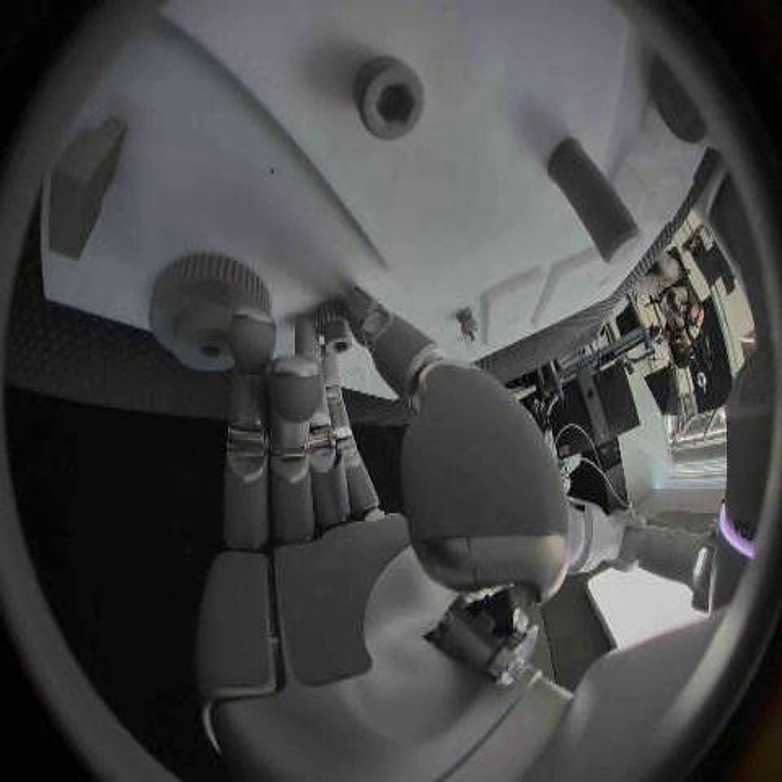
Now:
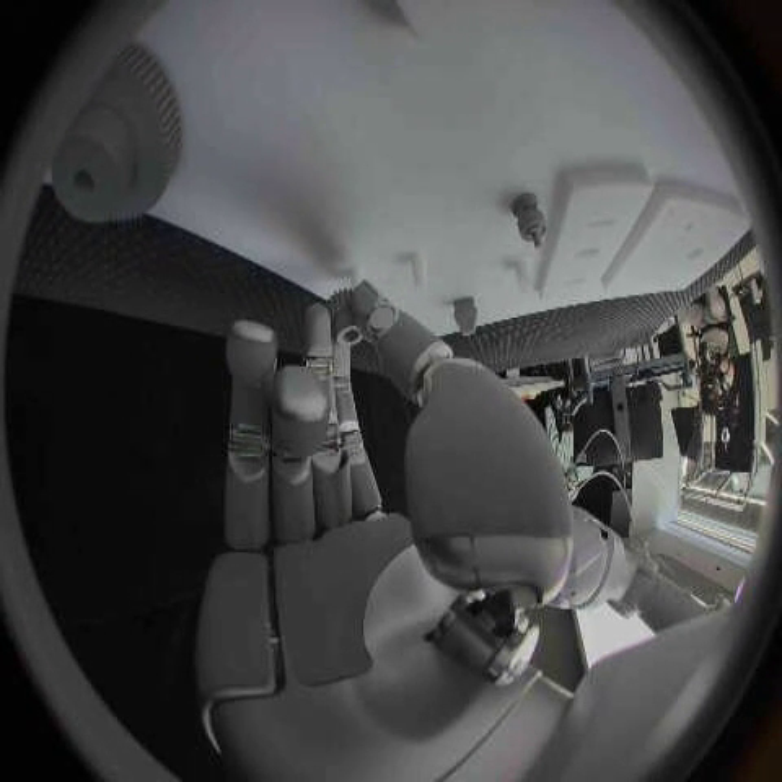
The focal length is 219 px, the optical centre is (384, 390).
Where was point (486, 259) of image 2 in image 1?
[444, 341]
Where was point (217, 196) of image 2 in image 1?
[279, 344]
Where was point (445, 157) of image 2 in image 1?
[415, 309]
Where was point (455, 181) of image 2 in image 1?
[421, 316]
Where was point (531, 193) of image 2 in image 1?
[467, 306]
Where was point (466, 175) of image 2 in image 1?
[428, 312]
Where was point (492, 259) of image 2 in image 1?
[449, 340]
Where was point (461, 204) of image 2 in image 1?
[426, 324]
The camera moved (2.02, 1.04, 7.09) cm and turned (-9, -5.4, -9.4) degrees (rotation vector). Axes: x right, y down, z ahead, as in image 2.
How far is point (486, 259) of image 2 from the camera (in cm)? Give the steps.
Match in image 1: (444, 341)
Lens distortion: too large to triangulate
Estimated depth ≈ 12.7 cm
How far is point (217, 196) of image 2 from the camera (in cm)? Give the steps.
Match in image 1: (279, 344)
Lens distortion: too large to triangulate
Estimated depth ≈ 6.2 cm
